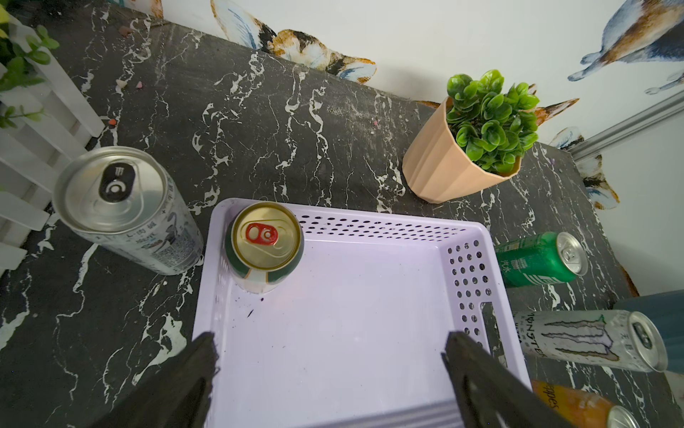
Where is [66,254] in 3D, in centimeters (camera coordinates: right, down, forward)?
(-26.6, 4.2, 23.6)

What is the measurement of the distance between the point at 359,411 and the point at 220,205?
263 mm

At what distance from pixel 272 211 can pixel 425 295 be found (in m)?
0.266

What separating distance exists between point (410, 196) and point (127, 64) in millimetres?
453

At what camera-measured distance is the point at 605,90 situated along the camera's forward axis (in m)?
0.504

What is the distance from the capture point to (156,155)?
29.6 cm

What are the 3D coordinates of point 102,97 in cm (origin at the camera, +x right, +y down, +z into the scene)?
(-29.3, -13.2, 30.0)

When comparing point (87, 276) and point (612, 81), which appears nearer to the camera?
point (87, 276)

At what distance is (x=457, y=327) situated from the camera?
1.145 ft

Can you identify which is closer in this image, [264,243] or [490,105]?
[264,243]

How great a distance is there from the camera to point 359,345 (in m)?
0.298

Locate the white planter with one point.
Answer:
(36, 148)

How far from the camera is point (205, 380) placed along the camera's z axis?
8.8cm

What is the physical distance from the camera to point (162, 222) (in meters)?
0.154

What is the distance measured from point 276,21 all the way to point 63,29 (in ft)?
0.931

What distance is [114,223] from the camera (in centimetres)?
13.8

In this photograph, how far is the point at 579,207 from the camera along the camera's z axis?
1.882 ft

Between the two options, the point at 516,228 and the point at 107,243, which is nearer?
the point at 107,243
